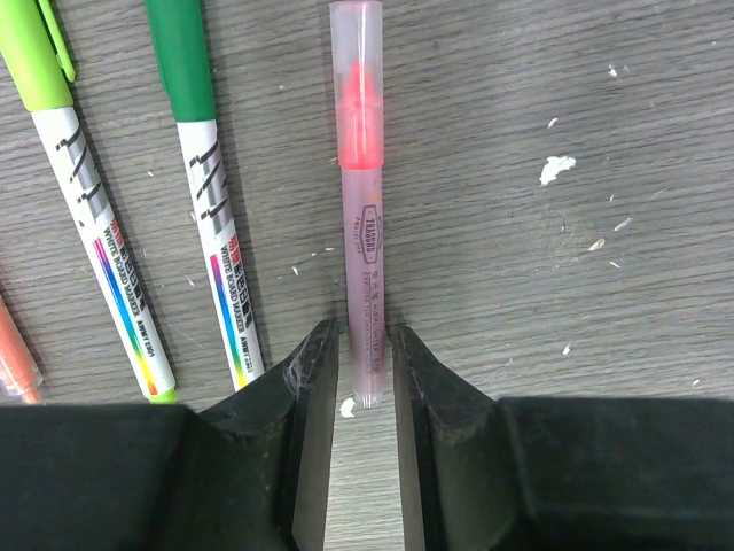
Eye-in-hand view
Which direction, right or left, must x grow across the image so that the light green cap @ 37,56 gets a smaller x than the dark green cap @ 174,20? right
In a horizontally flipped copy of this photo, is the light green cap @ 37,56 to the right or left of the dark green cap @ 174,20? right
